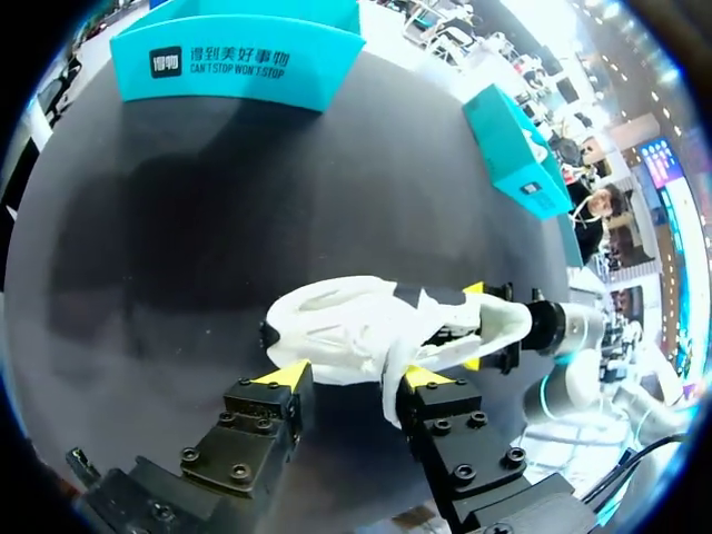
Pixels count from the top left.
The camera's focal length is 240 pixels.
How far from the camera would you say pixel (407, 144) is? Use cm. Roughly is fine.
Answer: That's 36 cm.
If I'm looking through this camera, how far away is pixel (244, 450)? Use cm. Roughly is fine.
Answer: About 5 cm from the camera.
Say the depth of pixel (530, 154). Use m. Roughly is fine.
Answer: Somewhere near 0.35 m.
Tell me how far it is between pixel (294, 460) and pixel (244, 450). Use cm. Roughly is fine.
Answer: approx 22 cm
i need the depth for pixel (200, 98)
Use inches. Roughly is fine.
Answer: Looks like 9 in.
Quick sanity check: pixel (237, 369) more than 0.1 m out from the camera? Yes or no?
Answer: Yes.
